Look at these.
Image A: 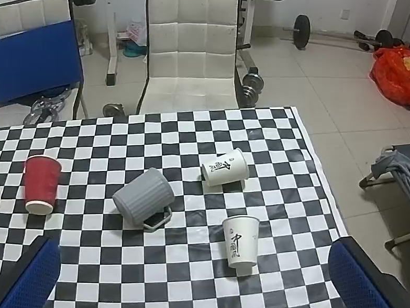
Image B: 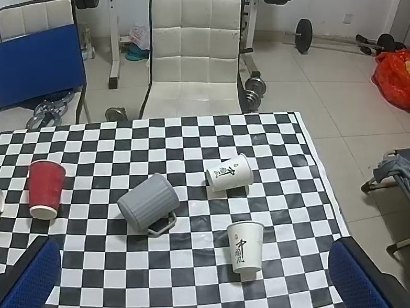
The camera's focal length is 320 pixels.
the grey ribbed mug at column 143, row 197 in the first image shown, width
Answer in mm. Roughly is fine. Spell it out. one hundred sixteen millimetres
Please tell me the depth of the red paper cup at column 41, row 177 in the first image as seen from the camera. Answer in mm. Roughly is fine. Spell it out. six hundred forty-two millimetres
